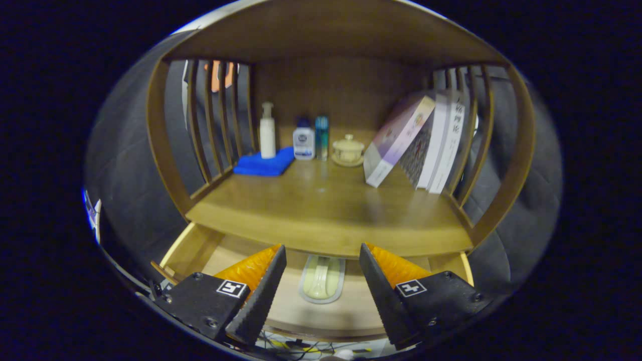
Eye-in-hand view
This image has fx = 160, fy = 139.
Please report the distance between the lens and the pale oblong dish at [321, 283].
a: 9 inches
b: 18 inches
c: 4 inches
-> a
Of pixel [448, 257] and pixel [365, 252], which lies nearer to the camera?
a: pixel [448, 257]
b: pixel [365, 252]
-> b
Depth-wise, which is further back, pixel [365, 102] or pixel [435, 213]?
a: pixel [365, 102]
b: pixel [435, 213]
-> a
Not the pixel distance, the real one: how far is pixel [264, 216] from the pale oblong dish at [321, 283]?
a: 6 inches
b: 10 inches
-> a
